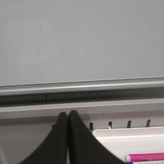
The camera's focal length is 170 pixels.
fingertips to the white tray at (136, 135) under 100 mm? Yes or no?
No.
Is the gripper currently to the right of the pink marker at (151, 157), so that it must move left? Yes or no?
No.
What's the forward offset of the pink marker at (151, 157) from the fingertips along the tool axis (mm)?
154
